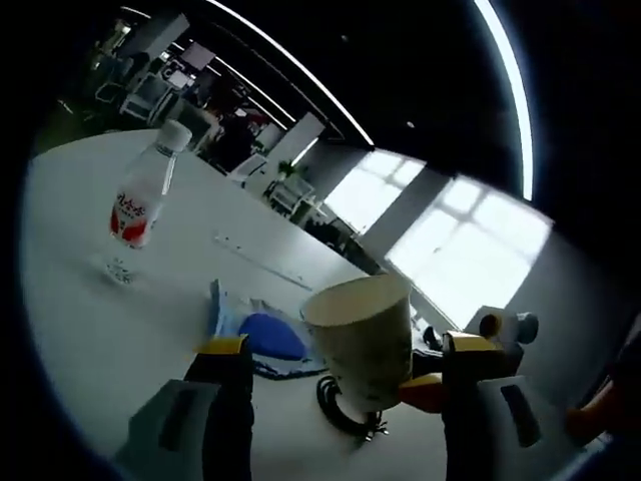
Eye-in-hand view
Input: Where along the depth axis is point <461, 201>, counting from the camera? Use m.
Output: 2.594 meters.
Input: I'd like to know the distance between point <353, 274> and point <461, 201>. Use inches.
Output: 90.1 inches.
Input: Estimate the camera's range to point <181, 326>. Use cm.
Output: 17.6 centimeters.
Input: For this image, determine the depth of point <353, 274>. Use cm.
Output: 117.2 centimeters.
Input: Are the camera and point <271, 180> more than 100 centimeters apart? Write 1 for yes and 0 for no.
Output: 1
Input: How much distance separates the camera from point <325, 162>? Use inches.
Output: 209.7 inches.
